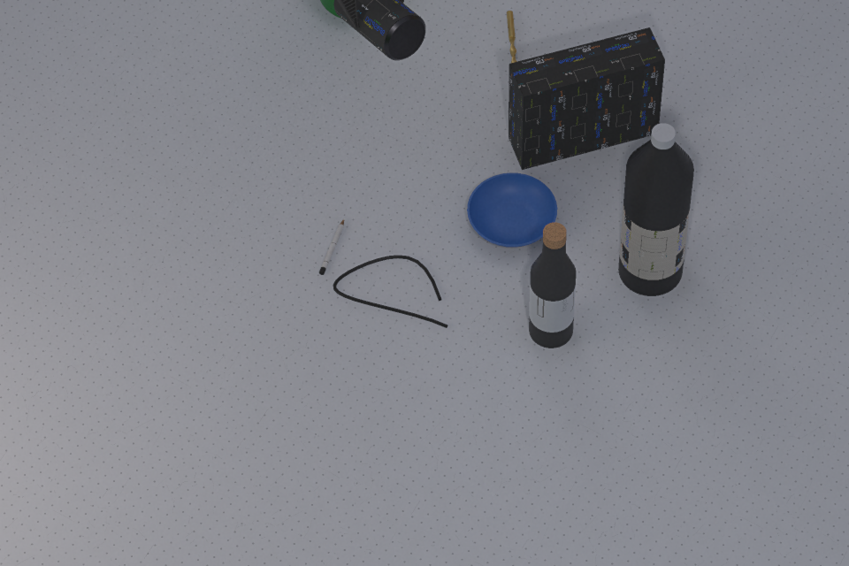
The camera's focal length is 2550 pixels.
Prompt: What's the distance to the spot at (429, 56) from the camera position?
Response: 12.2 ft.

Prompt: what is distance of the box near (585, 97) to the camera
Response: 11.5 ft.

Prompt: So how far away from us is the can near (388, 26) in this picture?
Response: 10.6 ft.

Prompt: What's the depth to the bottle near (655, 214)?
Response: 10.8 ft.

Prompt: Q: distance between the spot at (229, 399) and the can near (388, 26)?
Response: 1.8 ft.

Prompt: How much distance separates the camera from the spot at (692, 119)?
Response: 11.9 ft.

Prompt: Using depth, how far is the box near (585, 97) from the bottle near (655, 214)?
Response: 0.9 ft.

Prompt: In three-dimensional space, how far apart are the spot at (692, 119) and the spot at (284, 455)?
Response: 2.6 ft.

